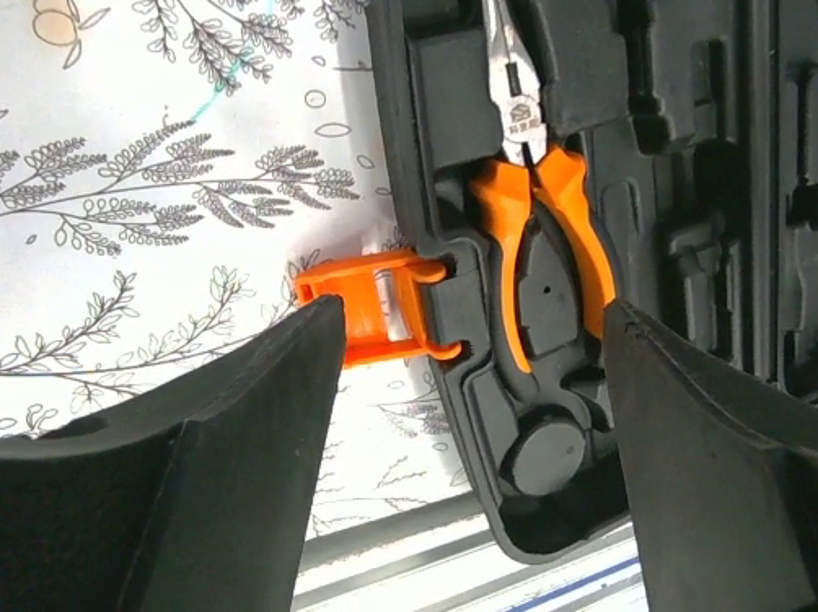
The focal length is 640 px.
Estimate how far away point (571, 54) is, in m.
0.204
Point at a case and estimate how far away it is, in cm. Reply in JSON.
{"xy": [760, 43], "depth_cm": 23.2}
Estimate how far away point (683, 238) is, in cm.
26.1
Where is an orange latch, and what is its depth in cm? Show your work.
Location: (349, 279)
Endpoints: (367, 256), (385, 361)
Size in pixels = √((385 - 367)² + (361 - 256)²) = 107 px
True size ≈ 3.7 cm
Depth = focal length · true size / size in pixels = 640 · 3.7 / 107 = 22.1 cm
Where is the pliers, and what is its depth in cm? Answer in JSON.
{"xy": [538, 168], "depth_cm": 21.3}
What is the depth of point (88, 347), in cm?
18.5
